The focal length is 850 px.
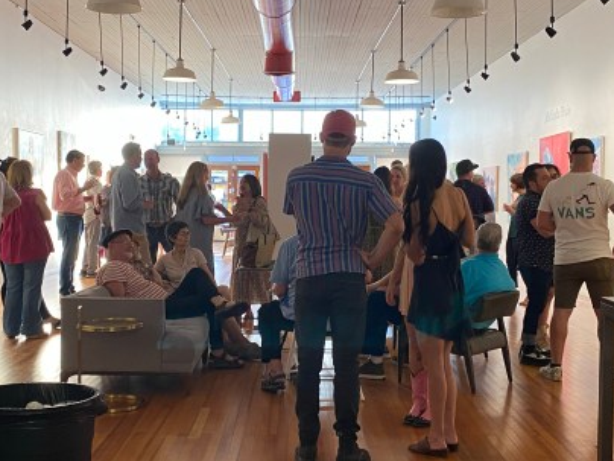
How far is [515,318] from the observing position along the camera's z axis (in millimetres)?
9400

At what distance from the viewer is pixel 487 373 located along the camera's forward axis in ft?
20.5

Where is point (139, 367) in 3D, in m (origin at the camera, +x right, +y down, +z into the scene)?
(-1.02, 0.83, 5.12)

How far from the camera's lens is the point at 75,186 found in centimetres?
1004

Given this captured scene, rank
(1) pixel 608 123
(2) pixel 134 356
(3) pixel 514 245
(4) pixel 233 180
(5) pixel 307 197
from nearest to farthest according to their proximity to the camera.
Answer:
(5) pixel 307 197, (2) pixel 134 356, (3) pixel 514 245, (1) pixel 608 123, (4) pixel 233 180

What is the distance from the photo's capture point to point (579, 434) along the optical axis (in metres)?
4.62

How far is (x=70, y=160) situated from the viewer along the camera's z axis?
9507 mm

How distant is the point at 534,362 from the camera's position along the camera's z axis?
21.8 feet

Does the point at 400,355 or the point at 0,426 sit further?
the point at 400,355

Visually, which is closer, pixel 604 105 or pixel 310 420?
pixel 310 420

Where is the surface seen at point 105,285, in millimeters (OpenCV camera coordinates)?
(-1274, 346, 5335)

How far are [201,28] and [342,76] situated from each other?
631 centimetres

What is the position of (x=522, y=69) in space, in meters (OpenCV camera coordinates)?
(3.68, -2.76, 14.74)

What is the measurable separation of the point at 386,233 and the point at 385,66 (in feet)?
49.0

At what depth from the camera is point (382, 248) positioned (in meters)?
3.80

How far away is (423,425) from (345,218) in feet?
4.98

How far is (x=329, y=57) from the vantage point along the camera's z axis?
55.9 feet

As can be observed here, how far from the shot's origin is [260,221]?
21.7 feet

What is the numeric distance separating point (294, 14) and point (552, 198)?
7.99m

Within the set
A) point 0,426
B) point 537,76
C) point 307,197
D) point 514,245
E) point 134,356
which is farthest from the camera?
point 537,76

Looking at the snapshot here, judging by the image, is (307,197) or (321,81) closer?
(307,197)

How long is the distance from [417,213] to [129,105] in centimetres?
1863

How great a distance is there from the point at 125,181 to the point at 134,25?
7189 mm
